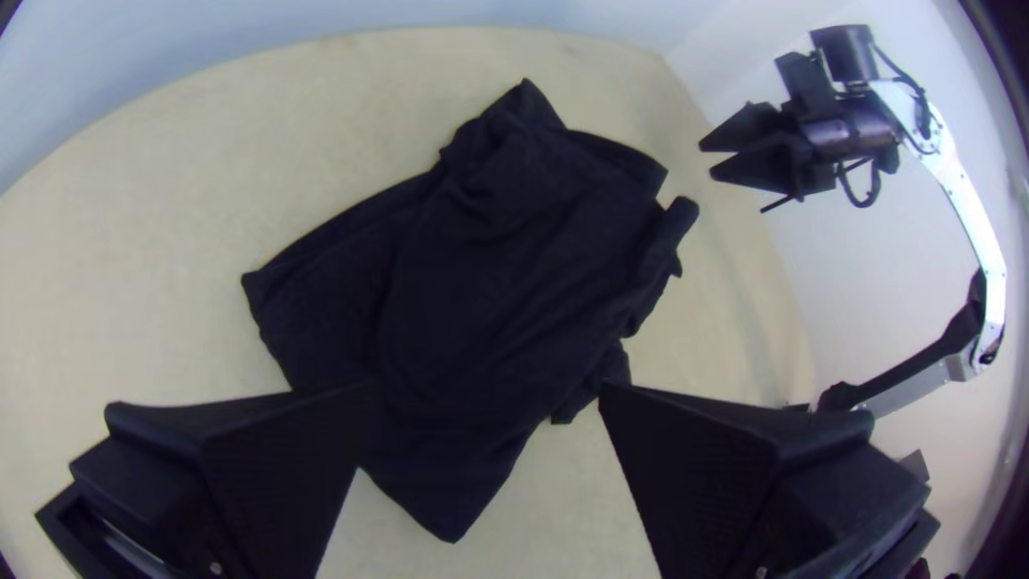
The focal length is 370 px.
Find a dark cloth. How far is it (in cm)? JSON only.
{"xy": [466, 292], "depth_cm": 24.2}
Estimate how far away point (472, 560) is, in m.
0.21
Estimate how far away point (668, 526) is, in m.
0.07
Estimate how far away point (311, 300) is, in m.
0.20
